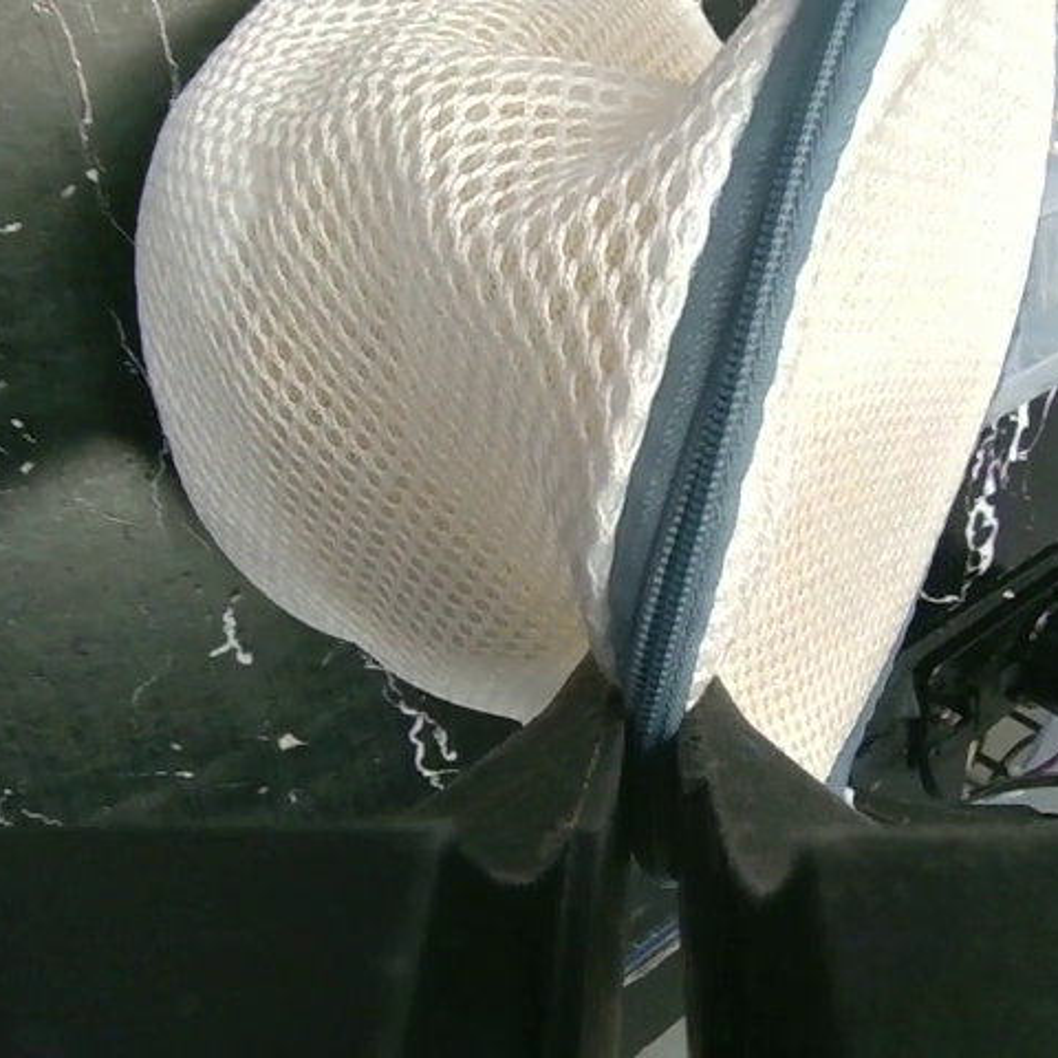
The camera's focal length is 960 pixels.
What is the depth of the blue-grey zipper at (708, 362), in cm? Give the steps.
Real span ~ 1.1 cm
Edges: (670, 350), (769, 381)
Span in the image = sqrt((769 - 670)**2 + (381 - 350)**2) = 104 px
Distance = focal length * real span / span in the image = 960 * 1.1 / 104 = 10.2 cm
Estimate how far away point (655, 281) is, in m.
0.105
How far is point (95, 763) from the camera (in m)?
0.219
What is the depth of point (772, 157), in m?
0.102
